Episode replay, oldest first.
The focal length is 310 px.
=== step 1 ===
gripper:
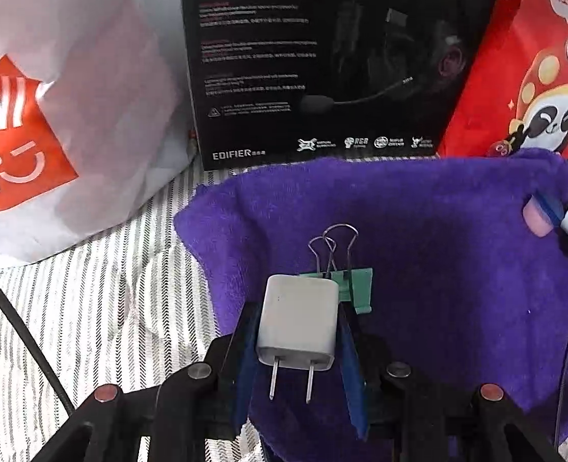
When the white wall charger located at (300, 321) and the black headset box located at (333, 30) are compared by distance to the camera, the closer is the white wall charger.
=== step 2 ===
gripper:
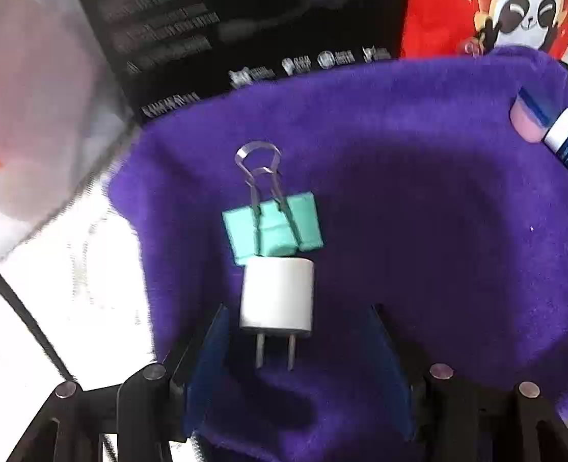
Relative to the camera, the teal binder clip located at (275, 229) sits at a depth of 14.0 cm.
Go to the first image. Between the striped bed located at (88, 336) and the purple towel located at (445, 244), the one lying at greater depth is the purple towel.
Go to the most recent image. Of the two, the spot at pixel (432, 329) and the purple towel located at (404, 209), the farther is the purple towel located at (404, 209).
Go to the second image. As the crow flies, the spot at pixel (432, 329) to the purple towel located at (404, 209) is 6.3 cm.
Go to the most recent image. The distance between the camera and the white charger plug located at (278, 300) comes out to 11.4 cm.
